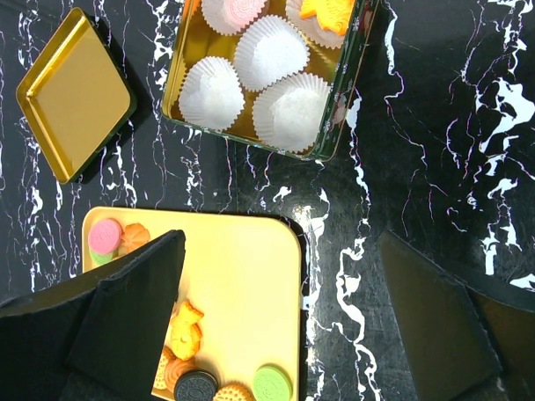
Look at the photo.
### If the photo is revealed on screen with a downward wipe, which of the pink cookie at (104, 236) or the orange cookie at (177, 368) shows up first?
the pink cookie

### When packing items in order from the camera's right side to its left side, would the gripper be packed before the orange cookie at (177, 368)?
yes

